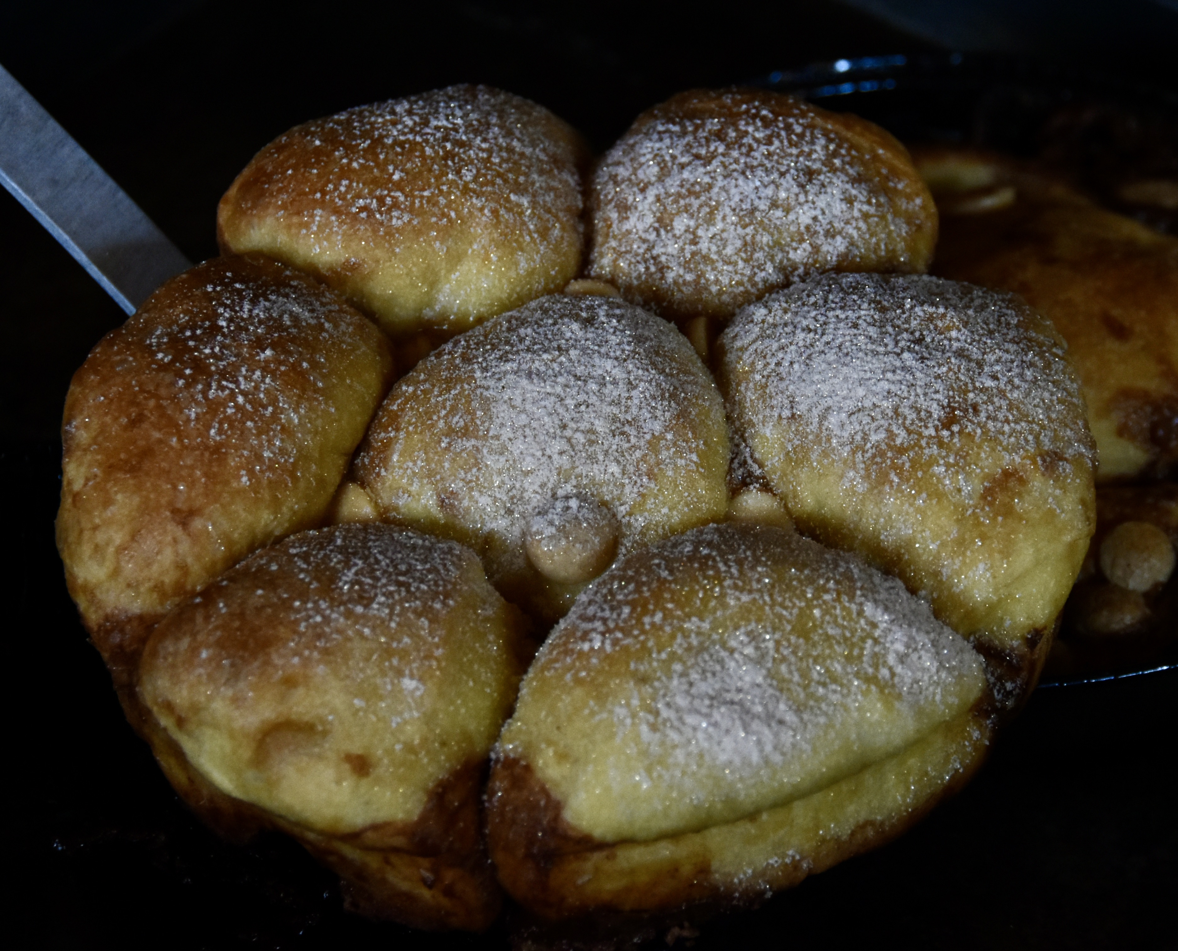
If I'm looking through this camera, how far away is the soft dough bun at [727, 728]? Answer: It's about 25.5 cm away.
For the point at [960, 691] and the point at [316, 258], whose distance to the camera is larger? Answer: It's the point at [316, 258].
depth of the point at [1168, 481] Answer: I'd estimate 34.6 cm.
How far do you reckon the point at [960, 691] is from the soft dough bun at [727, 728]? Answer: Estimated: 4.3 cm.
